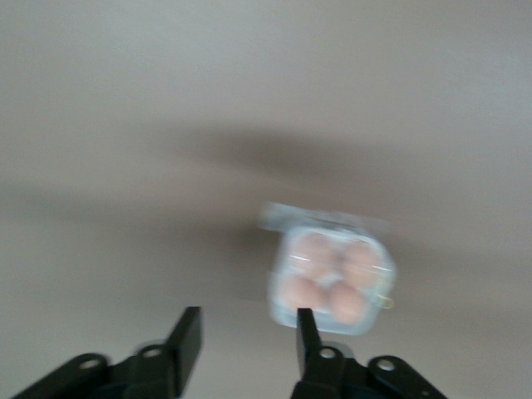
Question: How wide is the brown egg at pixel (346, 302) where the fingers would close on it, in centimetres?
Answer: 4.3 cm

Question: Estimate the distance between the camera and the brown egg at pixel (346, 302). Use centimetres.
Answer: 34.0 cm

